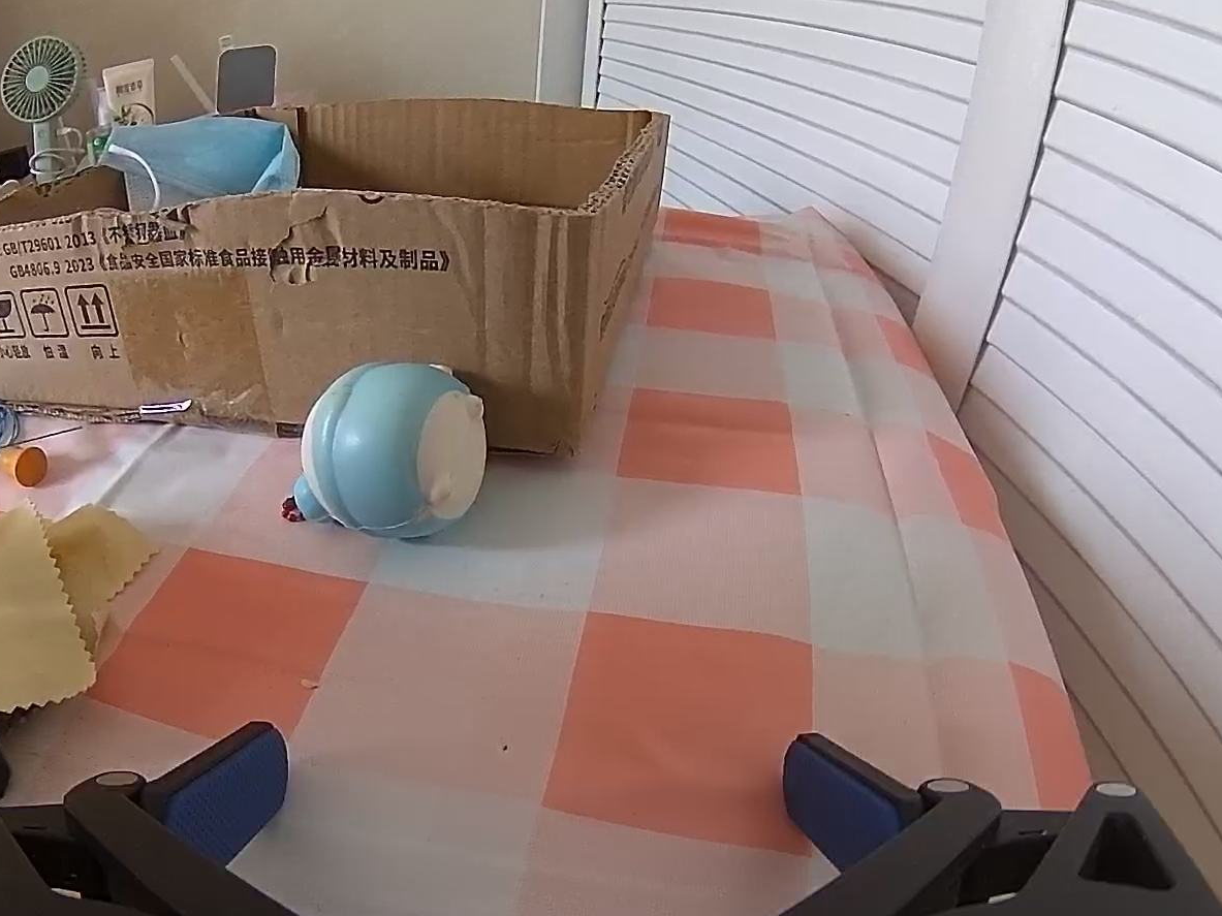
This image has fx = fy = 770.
**Question:** If the arm adds an item to the left end of the row formed by the blue face mask and the round blue-and-white toy, which one does it go next to, the round blue-and-white toy or the blue face mask?
**Answer:** The blue face mask.

**Question:** Suppose a coordinate system puts the round blue-and-white toy at a higher x than the blue face mask. Toward which image side, left or right, does x increase?
**Answer:** Right.

**Question:** Does the round blue-and-white toy fall short of being as far from the camera as the blue face mask?
**Answer:** Yes.

